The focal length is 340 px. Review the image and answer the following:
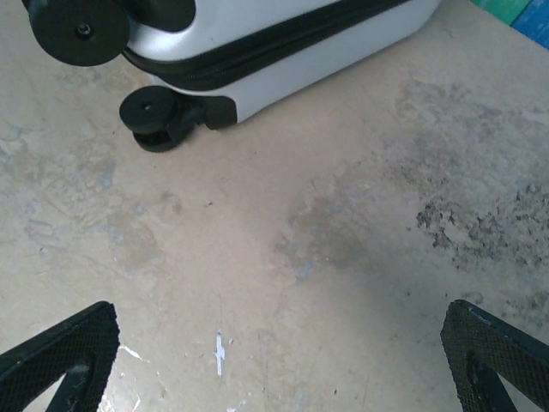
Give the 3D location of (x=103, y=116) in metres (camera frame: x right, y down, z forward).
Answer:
(-0.194, -0.099, 0.379)

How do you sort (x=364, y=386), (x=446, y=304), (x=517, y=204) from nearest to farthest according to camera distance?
(x=364, y=386), (x=446, y=304), (x=517, y=204)

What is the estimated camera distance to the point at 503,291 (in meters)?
0.321

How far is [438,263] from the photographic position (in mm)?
329

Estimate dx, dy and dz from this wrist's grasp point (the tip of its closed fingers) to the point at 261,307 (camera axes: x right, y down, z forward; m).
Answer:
(-0.014, 0.062, 0.212)

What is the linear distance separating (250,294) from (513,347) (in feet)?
0.854

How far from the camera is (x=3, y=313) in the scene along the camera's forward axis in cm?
29.7

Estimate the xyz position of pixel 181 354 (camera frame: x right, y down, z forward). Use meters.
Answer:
(-0.081, 0.131, 0.290)

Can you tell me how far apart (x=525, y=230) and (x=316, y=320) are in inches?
9.41

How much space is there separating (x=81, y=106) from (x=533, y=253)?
0.513 meters

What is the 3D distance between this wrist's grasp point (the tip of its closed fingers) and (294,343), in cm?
22.2

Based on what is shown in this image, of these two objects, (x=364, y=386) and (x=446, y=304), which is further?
(x=446, y=304)

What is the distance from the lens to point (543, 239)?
1.124 feet

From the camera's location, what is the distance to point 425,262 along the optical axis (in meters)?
0.329

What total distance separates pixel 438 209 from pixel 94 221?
351mm

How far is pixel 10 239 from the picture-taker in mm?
323

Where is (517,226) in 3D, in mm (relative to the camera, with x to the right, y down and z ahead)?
(253, 23, 347)

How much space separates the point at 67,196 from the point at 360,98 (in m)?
0.342

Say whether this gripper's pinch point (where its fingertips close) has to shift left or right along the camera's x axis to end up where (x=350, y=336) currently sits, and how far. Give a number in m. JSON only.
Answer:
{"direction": "right", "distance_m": 0.067}

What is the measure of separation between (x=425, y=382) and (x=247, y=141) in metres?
0.289

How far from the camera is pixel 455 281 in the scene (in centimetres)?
32.3

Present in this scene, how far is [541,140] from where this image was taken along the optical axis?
388 mm

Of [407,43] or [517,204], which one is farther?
[407,43]

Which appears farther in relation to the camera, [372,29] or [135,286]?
[372,29]

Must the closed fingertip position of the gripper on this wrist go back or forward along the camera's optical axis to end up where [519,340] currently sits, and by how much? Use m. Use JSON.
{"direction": "back", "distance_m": 0.028}

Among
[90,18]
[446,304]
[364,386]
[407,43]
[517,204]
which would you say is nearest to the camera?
[90,18]

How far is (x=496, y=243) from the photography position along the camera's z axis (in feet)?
1.112
